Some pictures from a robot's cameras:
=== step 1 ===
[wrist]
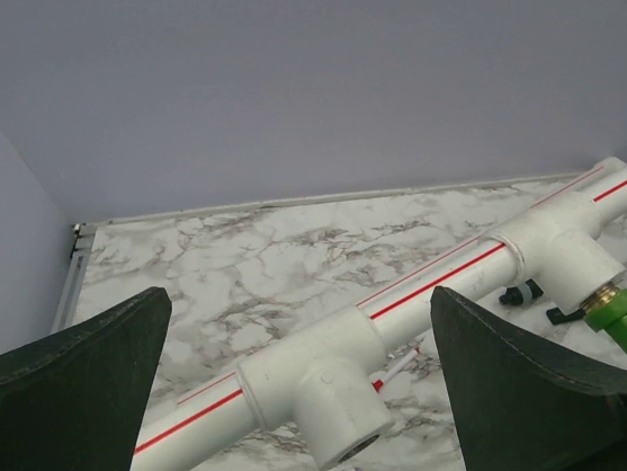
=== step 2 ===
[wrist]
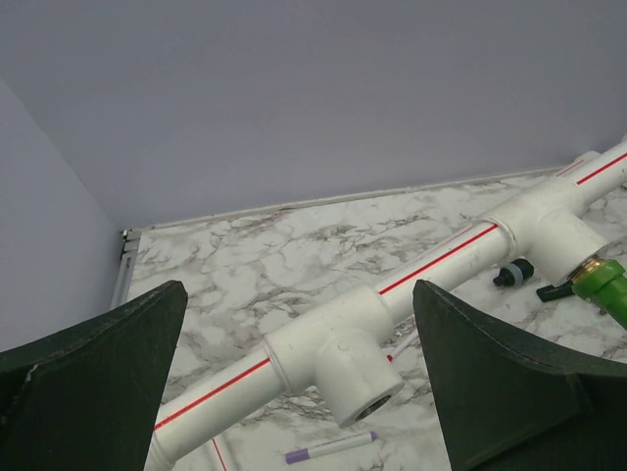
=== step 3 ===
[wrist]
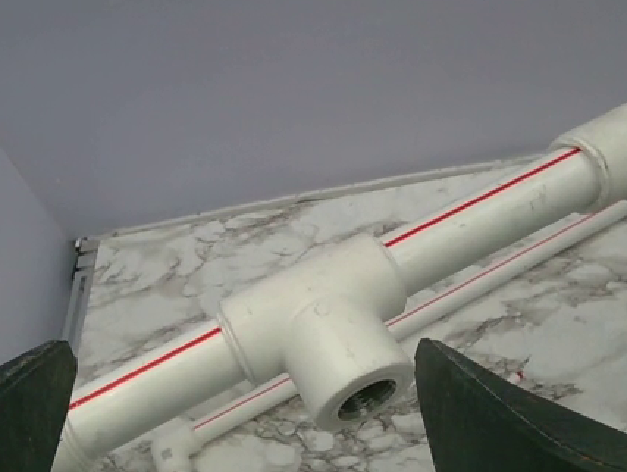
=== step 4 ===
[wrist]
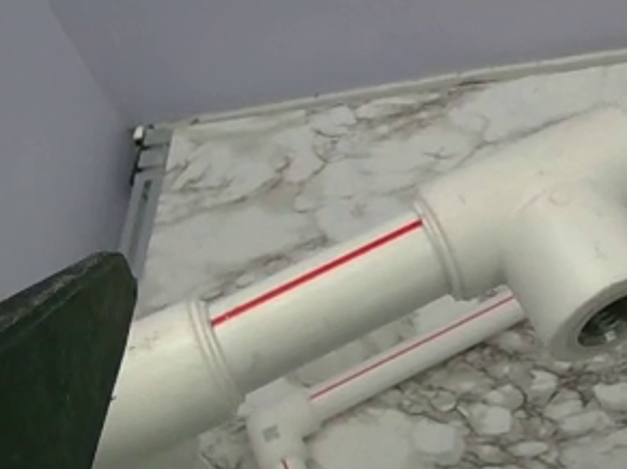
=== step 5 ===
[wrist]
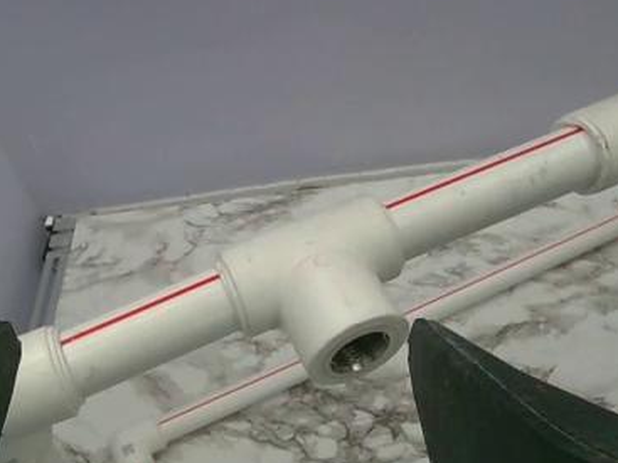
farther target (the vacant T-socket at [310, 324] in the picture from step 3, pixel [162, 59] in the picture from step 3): Pixel [162, 59] in the picture from step 3
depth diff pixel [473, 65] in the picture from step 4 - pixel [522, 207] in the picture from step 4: 60 cm
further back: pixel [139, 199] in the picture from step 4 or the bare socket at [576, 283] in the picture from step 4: Pixel [139, 199] in the picture from step 4
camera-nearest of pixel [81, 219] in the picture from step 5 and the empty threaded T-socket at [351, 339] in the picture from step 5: The empty threaded T-socket at [351, 339] in the picture from step 5
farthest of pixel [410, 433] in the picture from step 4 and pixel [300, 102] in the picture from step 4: Pixel [300, 102] in the picture from step 4
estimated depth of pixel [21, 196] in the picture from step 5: 81 cm
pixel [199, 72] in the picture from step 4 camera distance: 84 cm
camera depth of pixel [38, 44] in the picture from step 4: 75 cm
